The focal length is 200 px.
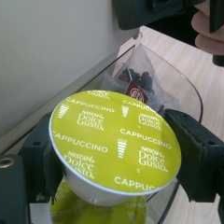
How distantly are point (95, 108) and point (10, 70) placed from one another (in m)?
0.036

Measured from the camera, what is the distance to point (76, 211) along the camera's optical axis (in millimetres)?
104

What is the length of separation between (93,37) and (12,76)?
0.190 ft

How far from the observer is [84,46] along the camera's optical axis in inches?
4.44

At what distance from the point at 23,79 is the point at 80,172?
47 mm

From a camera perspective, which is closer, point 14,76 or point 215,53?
point 14,76

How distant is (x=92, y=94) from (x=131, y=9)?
6.1 cm

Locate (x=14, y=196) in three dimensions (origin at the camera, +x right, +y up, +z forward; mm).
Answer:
(-25, -22, 50)

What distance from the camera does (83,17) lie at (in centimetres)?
10.2

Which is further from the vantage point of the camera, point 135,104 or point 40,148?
point 135,104

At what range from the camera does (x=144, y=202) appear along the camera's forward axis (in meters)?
0.121

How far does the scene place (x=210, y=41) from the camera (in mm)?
191

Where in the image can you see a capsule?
[115,140]

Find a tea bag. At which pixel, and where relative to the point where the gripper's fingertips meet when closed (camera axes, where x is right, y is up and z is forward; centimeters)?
(137, 86), offset (1.9, 2.7, 4.5)

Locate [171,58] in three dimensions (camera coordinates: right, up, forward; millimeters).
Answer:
(120, 110, 427)

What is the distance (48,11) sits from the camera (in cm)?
8.0

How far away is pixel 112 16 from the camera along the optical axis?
0.417 ft

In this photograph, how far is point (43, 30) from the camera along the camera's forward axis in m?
0.082
